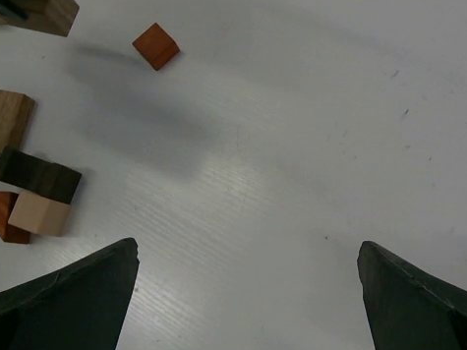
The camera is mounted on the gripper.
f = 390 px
Depth reading at the reddish-brown cube at pixel (157, 47) (mm)? Roughly is fine. Just the number. Answer: 344
How wide is the reddish-brown cube at pixel (157, 47), so I know how far to open the claw (mm)? Roughly is fine. Just the number. Answer: 30
How far does the pale tan cube at pixel (37, 214) lie from the point of view of this shot (mm)? Roughly is fine. Just the number. Answer: 312
